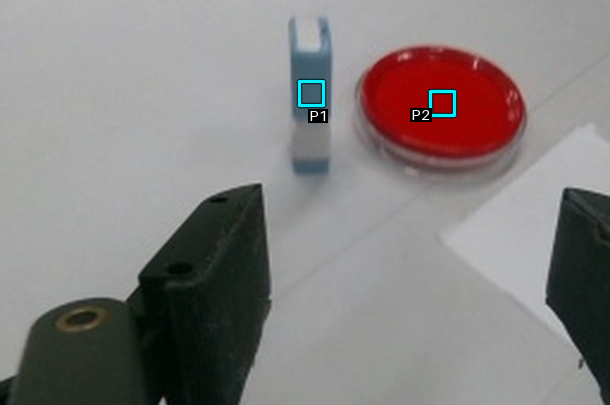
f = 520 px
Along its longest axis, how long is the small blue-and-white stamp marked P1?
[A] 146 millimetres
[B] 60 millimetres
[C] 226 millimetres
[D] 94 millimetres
[B]

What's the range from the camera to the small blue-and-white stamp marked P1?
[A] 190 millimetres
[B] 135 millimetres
[A]

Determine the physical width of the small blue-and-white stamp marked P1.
14 millimetres

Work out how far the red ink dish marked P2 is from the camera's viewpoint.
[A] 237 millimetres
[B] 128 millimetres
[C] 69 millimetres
[A]

